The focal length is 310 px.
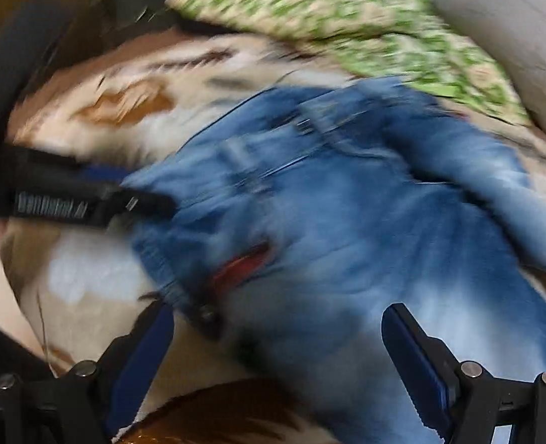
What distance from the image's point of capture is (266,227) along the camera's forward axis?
0.576 ft

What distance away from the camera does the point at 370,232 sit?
0.648ft

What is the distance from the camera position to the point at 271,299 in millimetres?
149

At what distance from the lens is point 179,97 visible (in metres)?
0.338

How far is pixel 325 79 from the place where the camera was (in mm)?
382

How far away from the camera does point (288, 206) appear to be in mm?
195

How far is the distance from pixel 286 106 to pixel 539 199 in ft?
0.762

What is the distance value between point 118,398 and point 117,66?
0.527 metres

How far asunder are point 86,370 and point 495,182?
0.250 meters

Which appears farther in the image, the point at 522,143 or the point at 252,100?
the point at 522,143

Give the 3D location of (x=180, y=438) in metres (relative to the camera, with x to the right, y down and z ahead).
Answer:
(-0.051, 0.121, 0.136)

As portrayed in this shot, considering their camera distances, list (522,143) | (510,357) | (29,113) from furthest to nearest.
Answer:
(29,113) > (522,143) > (510,357)

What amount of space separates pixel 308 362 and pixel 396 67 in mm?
417

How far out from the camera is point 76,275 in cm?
19.5

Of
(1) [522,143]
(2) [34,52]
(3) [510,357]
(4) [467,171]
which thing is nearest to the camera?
(2) [34,52]

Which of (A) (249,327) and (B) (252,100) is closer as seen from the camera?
(A) (249,327)

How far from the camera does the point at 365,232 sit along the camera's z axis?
7.77 inches

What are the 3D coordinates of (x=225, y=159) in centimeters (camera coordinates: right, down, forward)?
(-3.4, -4.5, 21.7)

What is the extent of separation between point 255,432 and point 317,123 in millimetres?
239

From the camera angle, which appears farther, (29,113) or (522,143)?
(29,113)

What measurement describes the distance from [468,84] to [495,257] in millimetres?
358

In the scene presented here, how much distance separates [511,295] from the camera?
15.3 cm

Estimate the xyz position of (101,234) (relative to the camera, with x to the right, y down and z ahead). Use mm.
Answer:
(-133, 10, 214)
